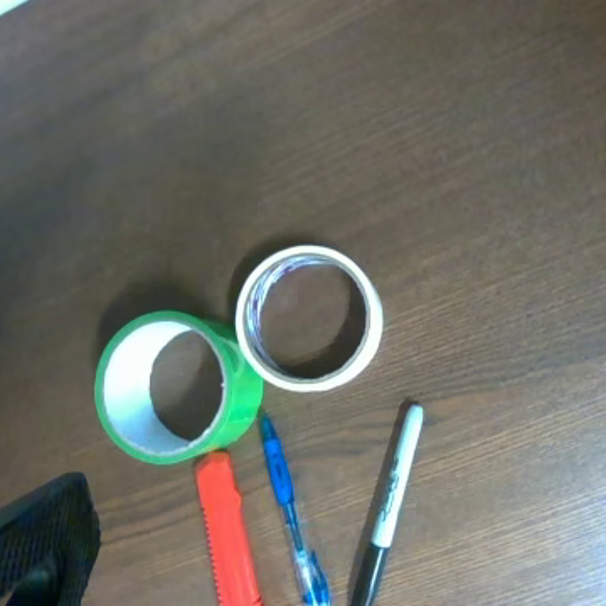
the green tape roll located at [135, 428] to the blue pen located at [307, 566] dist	13.7 centimeters
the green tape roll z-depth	33.9 centimeters
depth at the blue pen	33.7 centimeters
